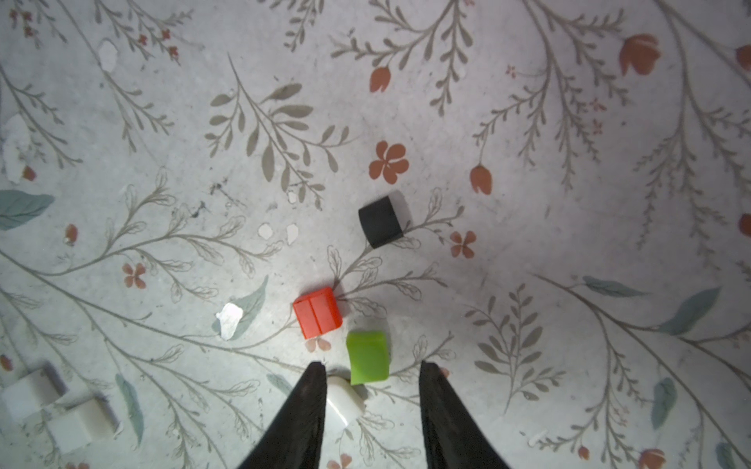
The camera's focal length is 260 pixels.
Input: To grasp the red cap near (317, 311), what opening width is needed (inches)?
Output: about 0.7 in
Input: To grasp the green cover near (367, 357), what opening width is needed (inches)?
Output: about 0.7 in
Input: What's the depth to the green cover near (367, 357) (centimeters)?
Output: about 11.1 cm
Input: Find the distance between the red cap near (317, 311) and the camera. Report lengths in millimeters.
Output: about 110 mm
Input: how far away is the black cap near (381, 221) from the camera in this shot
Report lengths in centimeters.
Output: about 10.6 cm
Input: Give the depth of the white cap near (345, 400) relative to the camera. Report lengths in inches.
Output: about 4.5 in
